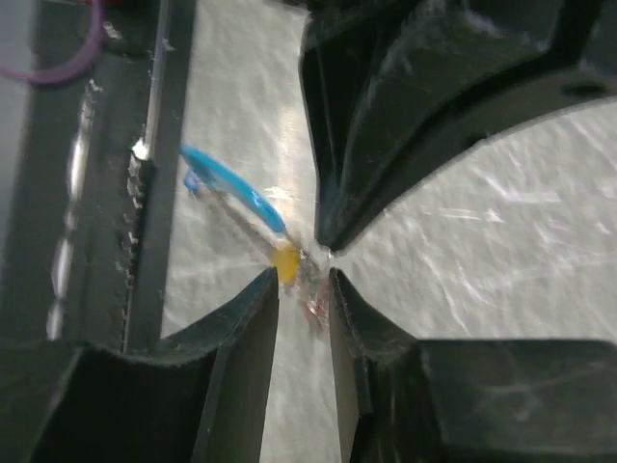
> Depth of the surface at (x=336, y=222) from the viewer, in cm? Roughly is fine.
14 cm or so.
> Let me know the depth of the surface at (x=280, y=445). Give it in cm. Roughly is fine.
41 cm.
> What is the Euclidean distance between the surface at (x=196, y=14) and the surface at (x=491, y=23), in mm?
Around 497 mm.
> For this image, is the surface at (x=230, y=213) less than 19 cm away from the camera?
No.
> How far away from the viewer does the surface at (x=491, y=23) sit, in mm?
It's about 63 mm away.
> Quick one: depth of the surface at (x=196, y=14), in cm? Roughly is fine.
Estimated at 47 cm.
